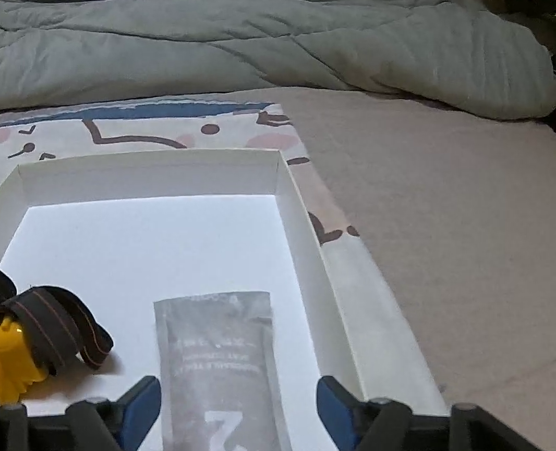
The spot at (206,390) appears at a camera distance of 19.0 cm.
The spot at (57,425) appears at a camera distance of 7.0 cm.
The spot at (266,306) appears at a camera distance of 25.3 cm.
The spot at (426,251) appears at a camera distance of 37.5 cm.
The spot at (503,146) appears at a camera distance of 68.1 cm.
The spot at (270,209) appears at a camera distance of 37.2 cm.
